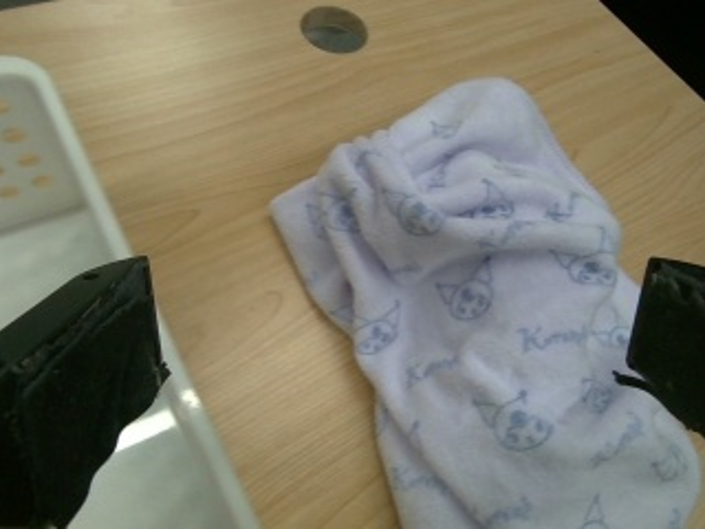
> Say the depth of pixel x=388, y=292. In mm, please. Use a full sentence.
The depth of pixel x=388, y=292 is 224 millimeters.
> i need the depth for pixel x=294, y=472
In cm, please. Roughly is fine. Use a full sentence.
In this image, the depth of pixel x=294, y=472 is roughly 21 centimeters.
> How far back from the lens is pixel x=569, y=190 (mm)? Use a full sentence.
Seen from the camera, pixel x=569, y=190 lies at a depth of 217 millimeters.
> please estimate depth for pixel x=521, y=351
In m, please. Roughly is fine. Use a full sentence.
Seen from the camera, pixel x=521, y=351 lies at a depth of 0.19 meters.
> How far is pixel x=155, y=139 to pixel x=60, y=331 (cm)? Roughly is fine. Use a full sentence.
A string stretched from pixel x=155, y=139 to pixel x=60, y=331 would measure 24 centimeters.
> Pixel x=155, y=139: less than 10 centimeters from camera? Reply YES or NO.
NO.
